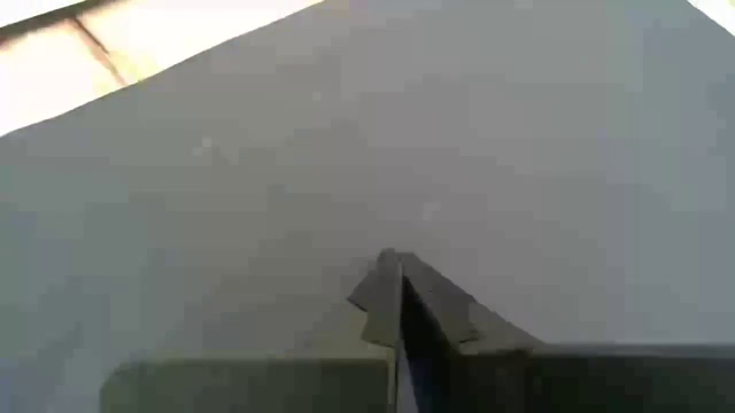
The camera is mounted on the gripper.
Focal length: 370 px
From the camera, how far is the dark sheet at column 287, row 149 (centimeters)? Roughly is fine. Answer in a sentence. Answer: The dark sheet at column 287, row 149 lies at roughly 12 centimeters from the camera.
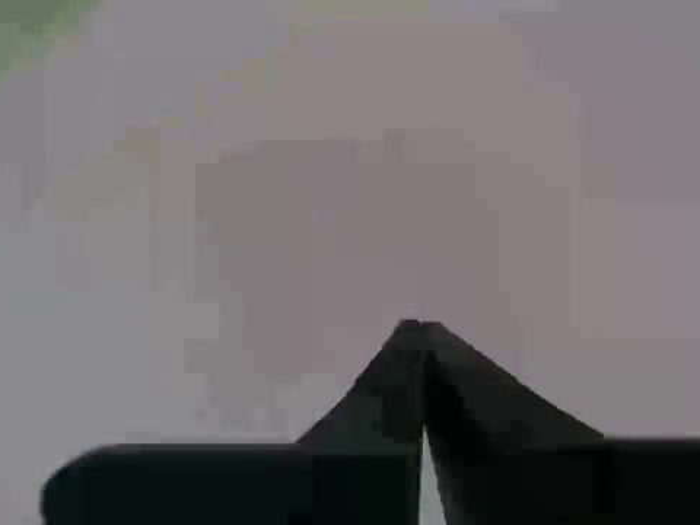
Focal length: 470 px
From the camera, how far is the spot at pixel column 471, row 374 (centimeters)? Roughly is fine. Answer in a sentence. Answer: The spot at pixel column 471, row 374 lies at roughly 8 centimeters from the camera.
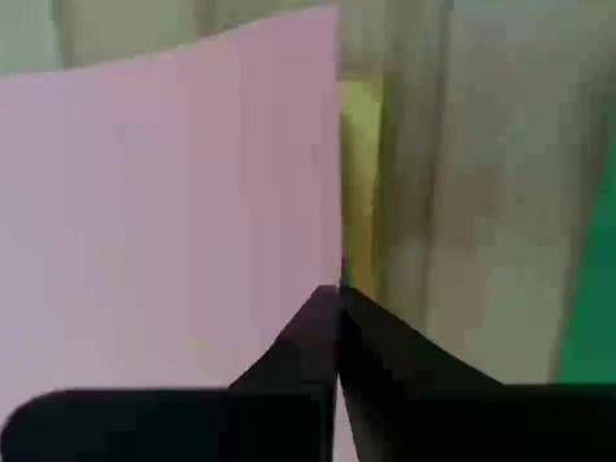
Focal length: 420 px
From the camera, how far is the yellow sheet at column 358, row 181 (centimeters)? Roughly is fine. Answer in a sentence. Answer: The yellow sheet at column 358, row 181 lies at roughly 14 centimeters from the camera.
